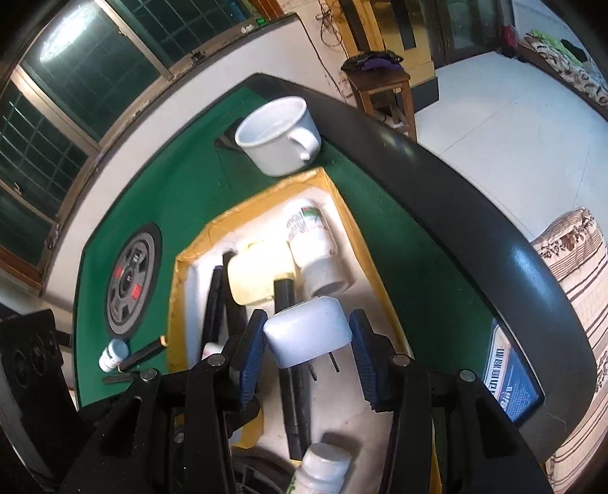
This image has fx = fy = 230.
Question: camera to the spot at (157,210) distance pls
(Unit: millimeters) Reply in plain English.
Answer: 381 mm.

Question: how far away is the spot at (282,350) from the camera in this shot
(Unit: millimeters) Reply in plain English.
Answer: Estimated at 103 mm.

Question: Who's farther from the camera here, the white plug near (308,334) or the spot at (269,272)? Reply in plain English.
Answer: Farther: the spot at (269,272)

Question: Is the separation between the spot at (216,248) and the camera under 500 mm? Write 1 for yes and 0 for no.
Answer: 1

